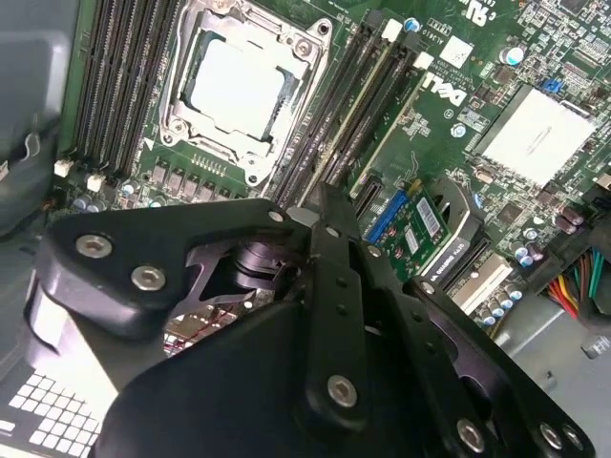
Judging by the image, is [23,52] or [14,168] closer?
[23,52]

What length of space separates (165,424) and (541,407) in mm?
83

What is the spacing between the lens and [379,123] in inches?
8.36

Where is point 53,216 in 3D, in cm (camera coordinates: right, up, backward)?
(-17.4, 0.8, -26.0)

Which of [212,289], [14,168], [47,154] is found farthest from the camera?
[47,154]

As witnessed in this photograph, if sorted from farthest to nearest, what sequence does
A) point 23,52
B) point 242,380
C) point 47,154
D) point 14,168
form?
1. point 47,154
2. point 14,168
3. point 23,52
4. point 242,380

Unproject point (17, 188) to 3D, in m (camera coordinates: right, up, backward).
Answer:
(-0.166, 0.022, -0.217)

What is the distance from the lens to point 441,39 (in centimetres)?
19.2

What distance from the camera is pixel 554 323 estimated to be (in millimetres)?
239

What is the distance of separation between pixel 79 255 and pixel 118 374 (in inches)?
0.88

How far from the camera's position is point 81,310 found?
0.220ft

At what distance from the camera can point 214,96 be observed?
0.206 m

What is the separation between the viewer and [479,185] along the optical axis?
0.230 metres

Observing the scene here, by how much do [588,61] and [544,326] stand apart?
0.160 meters

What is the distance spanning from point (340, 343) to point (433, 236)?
0.119 m

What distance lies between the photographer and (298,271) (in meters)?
0.112

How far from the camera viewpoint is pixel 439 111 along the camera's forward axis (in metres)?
0.210

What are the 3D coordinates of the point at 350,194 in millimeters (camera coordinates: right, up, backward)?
(29, 20, -235)

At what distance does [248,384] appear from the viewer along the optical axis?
0.065 meters

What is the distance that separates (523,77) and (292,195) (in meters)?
0.143

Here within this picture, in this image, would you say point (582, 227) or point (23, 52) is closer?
point (23, 52)

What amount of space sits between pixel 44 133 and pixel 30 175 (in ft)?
0.087

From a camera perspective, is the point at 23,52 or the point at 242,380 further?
the point at 23,52
